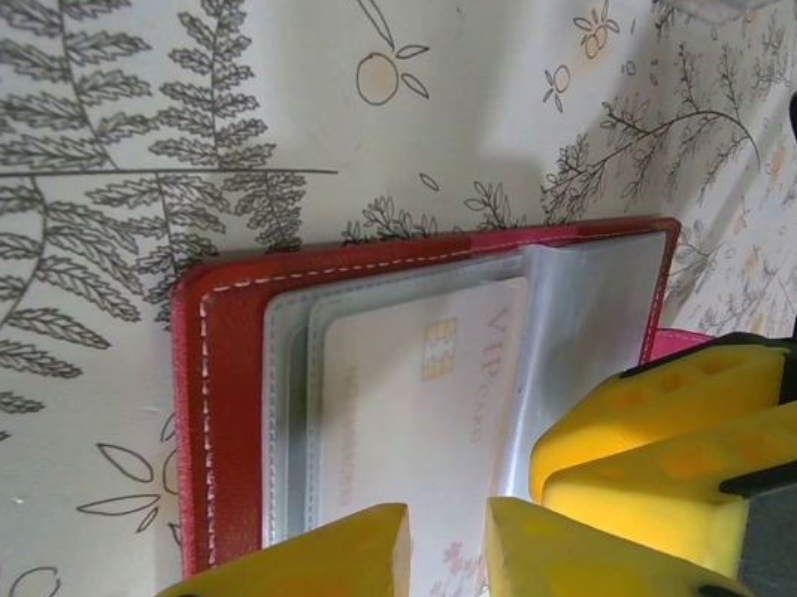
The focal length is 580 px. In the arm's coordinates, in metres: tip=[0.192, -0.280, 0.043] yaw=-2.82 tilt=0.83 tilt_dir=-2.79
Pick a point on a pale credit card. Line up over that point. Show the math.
Pale credit card: pixel (403, 390)
Where the gripper would land: (359, 469)
Offset right in the image ~ 0.012 m
Offset up in the image ~ 0.012 m
Image right, in the arm's axes = (cos(yaw), sin(yaw)) = (cos(-2.82), sin(-2.82)) = (-0.949, -0.316)
Image up, in the arm's axes = (-sin(yaw), cos(yaw)) = (0.316, -0.949)
Move = offset right * image right + offset up * image up = 0.012 * (-0.949, -0.316) + 0.012 * (0.316, -0.949) = (-0.008, -0.015) m
New position = tip + move = (0.192, -0.280) + (-0.008, -0.015) = (0.184, -0.295) m
Length of the move = sqrt((-0.008)**2 + (-0.015)**2) = 0.017 m
Lined up already (within 0.02 m)? 0.017 < 0.02, so yes
